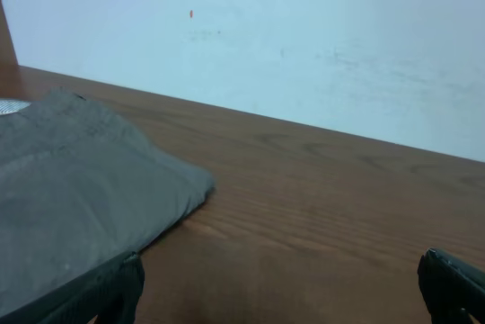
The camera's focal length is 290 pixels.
distance from fingertips to the grey cloth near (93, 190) (cm)	25
